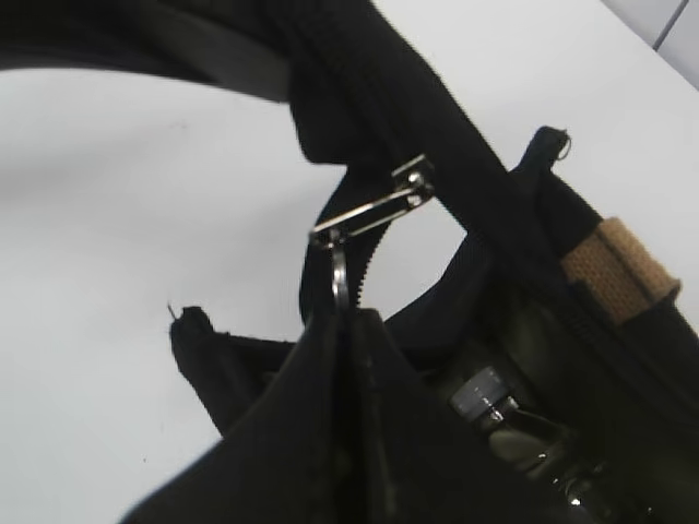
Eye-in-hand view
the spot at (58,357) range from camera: 34.1cm
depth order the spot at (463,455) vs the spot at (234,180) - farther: The spot at (234,180)
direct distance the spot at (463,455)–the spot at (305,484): 2.0cm
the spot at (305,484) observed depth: 6.1cm
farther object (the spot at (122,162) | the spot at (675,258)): The spot at (122,162)
